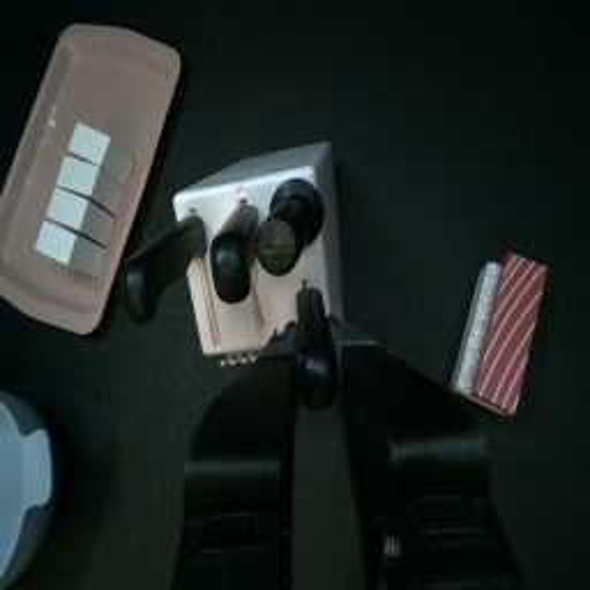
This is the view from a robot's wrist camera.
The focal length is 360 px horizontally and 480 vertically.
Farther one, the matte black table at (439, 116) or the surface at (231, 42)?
The surface at (231, 42), by depth.
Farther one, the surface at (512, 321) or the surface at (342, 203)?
The surface at (342, 203), by depth.
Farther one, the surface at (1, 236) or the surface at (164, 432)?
The surface at (1, 236), by depth.
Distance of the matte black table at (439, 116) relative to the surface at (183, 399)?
Roughly 25.9 centimeters in a straight line.
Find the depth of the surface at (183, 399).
The depth is 28.7 centimeters.
